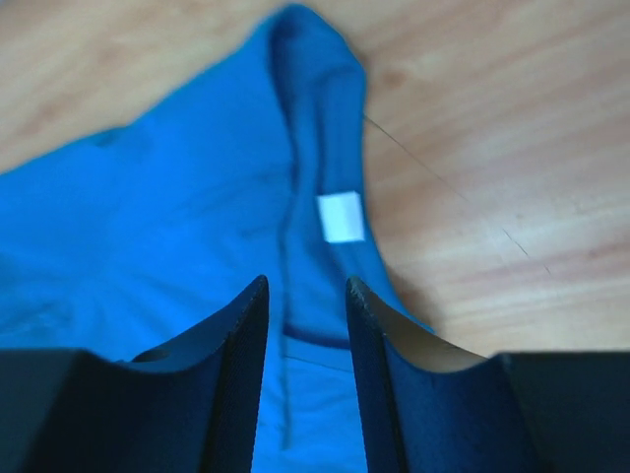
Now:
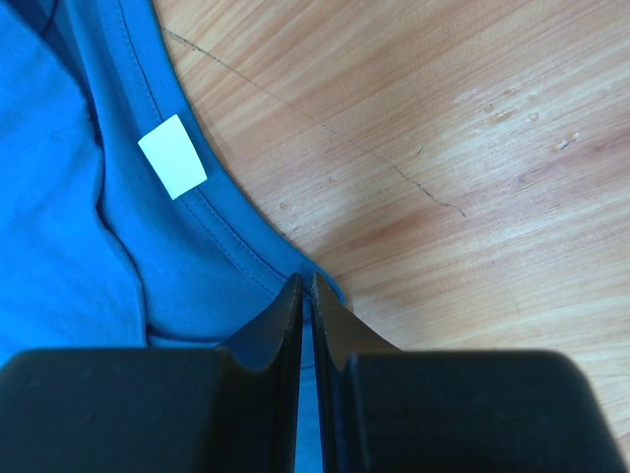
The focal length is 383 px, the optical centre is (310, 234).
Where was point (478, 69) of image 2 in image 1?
[575, 179]
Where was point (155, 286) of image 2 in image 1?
[299, 288]
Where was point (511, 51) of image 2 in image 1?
[598, 172]
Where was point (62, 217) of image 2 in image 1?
[240, 225]
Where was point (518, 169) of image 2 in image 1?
[591, 247]
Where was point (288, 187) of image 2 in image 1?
[424, 232]
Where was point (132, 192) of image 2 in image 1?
[306, 217]
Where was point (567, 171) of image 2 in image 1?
[625, 253]
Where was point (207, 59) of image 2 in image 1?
[386, 137]
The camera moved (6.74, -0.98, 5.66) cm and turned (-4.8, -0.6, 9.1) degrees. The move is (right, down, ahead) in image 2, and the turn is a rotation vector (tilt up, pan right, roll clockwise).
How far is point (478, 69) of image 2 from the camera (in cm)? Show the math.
Match in image 1: (575, 179)
Lens distortion: small
With the camera's turn undone = (575, 179) rotated by (4.8, 0.6, -9.1) degrees = (572, 102)
Disparity in x = 572 - 478 = 94 px
Pixels from centre = 572 - 310 = 262 px
Depth = (focal length * move right - pixels from centre * move ahead) / disparity = (383 * 6.74 - 262 * 5.66) / 94 = (2581.42 - 1482.92) / 94 = 1098.5 / 94 = 11.7 cm
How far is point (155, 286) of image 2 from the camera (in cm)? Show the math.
Match in image 1: (299, 288)
Lens distortion: small
With the camera's turn undone = (299, 288) rotated by (4.8, 0.6, -9.1) degrees = (309, 256)
Disparity in x = 309 - 155 = 154 px
Pixels from centre = 309 - 310 = -1 px
Depth = (focal length * move right - pixels from centre * move ahead) / disparity = (383 * 6.74 - (-1) * 5.66) / 154 = (2581.42 - (-5.66)) / 154 = 2587.08 / 154 = 16.8 cm
